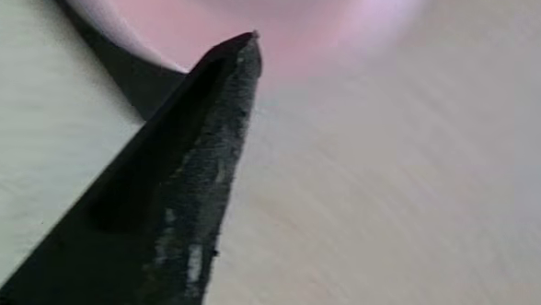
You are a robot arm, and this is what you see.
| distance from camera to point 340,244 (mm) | 318 |
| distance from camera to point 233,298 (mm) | 325 |
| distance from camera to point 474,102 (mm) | 292 |
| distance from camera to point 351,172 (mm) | 302 |
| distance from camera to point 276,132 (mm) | 290 |
